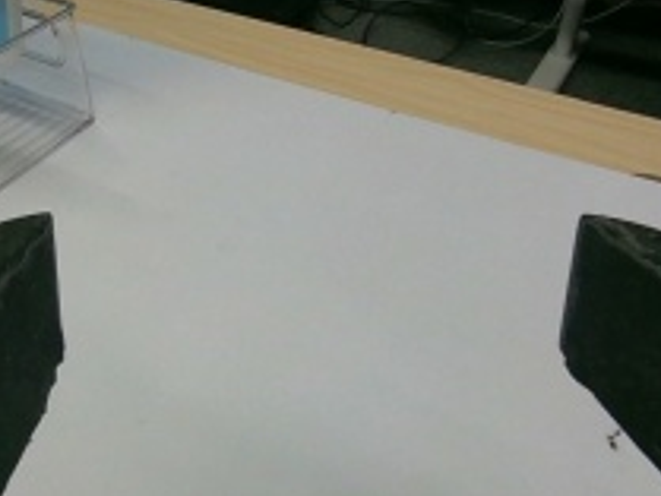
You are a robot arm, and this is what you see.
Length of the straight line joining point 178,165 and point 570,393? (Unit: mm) around 219 mm
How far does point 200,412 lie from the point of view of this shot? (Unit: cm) around 25.9 cm
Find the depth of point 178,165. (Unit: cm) around 36.6 cm
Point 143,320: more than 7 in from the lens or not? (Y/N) Y
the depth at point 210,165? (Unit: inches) around 14.4 in
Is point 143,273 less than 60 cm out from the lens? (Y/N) Y
